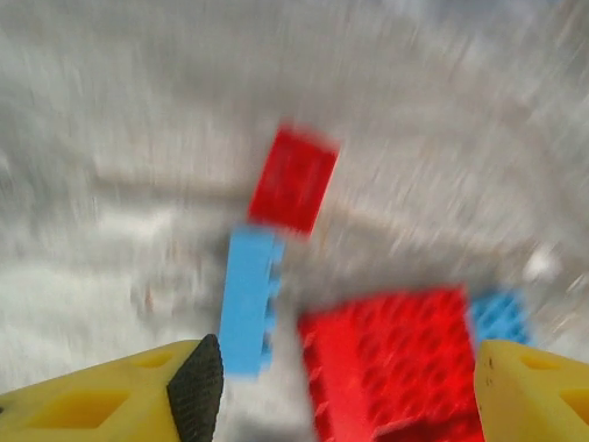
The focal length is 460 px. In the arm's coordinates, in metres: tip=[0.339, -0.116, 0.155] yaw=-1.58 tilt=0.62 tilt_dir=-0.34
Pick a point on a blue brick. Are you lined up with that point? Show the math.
Blue brick: pixel (256, 250)
Spot straight below the gripper: (279, 299)
Gap right in the image: about -0.013 m
Gap up in the image: about 0.025 m
Image right, in the arm's axes = (cos(yaw), sin(yaw)) = (cos(-1.58), sin(-1.58)) = (-0.009, -1.000)
Image up, in the arm's axes = (-sin(yaw), cos(yaw)) = (1.000, -0.009)
Move = gap right * image right + gap up * image up = -0.013 * (-0.009, -1.000) + 0.025 * (1.000, -0.009) = (0.025, 0.013) m
Goal = tip + move = (0.339, -0.116) + (0.025, 0.013) = (0.364, -0.103) m
Length of the move = sqrt(0.025^2 + 0.013^2) = 0.028 m
Lined up (within 0.02 m)? 0.028 >= 0.02, so no
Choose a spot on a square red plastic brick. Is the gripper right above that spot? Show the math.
Square red plastic brick: pixel (300, 163)
Spot straight below the gripper: (279, 299)
Gap right in the image: about 0.007 m
Gap up in the image: about 0.067 m
Image right, in the arm's axes = (cos(yaw), sin(yaw)) = (cos(-1.58), sin(-1.58)) = (-0.009, -1.000)
Image up, in the arm's axes = (-sin(yaw), cos(yaw)) = (1.000, -0.009)
Move = gap right * image right + gap up * image up = 0.007 * (-0.009, -1.000) + 0.067 * (1.000, -0.009) = (0.067, -0.008) m
Goal = tip + move = (0.339, -0.116) + (0.067, -0.008) = (0.406, -0.124) m
Length of the move = sqrt(0.067^2 + (-0.008)^2) = 0.067 m
Lined up (within 0.02 m)? 0.067 >= 0.02, so no
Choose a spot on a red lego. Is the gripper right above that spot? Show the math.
Red lego: pixel (388, 356)
Spot straight below the gripper: (279, 299)
Gap right in the image: about 0.051 m
Gap up in the image: about -0.026 m
Image right, in the arm's axes = (cos(yaw), sin(yaw)) = (cos(-1.58), sin(-1.58)) = (-0.009, -1.000)
Image up, in the arm's axes = (-sin(yaw), cos(yaw)) = (1.000, -0.009)
Move = gap right * image right + gap up * image up = 0.051 * (-0.009, -1.000) + (-0.026) * (1.000, -0.009) = (-0.026, -0.051) m
Goal = tip + move = (0.339, -0.116) + (-0.026, -0.051) = (0.313, -0.167) m
Length of the move = sqrt((-0.026)^2 + (-0.051)^2) = 0.057 m
Lined up (within 0.02 m)? 0.057 >= 0.02, so no
